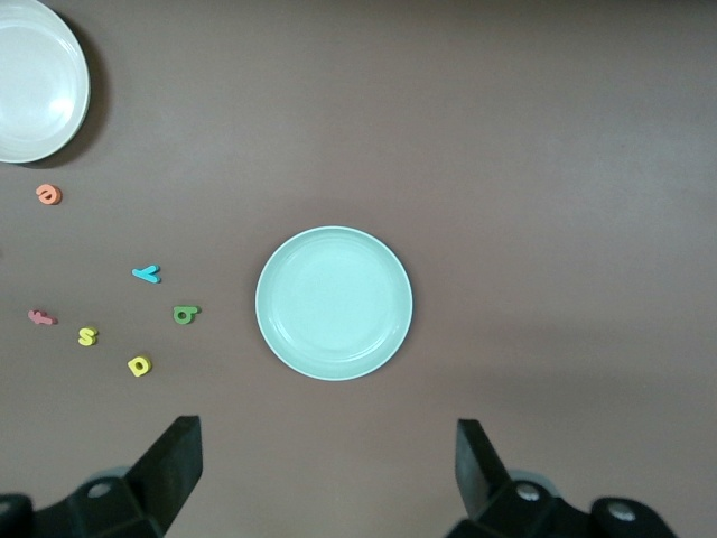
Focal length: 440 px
(1) Next: the spot at [508, 90] or the spot at [514, 493], which is closer to the camera?
1. the spot at [508, 90]
2. the spot at [514, 493]
Solution: 2
(2) Tell me the distance from the viewpoint to the green plate at [334, 304].
1. 33 inches
2. 10 inches
3. 22 inches
4. 15 inches
Solution: 3
(3) how far the green plate at [334, 304] from the spot at [309, 508]
1. 6 inches
2. 22 inches
3. 12 inches
Solution: 3
(4) What distance is the cream-white plate at [35, 80] from the camera at?
1. 86 inches
2. 43 inches
3. 171 inches
4. 21 inches
Solution: 4
